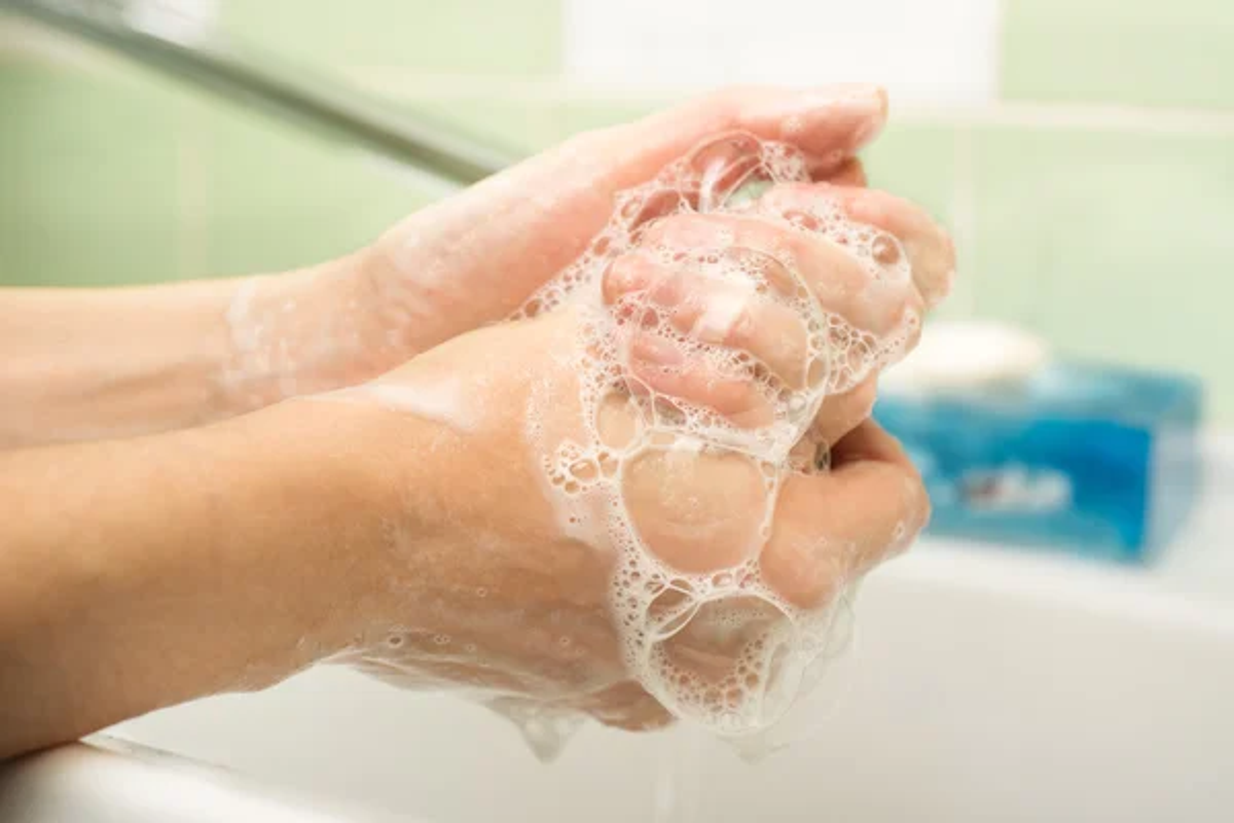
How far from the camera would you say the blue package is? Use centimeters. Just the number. 114.6
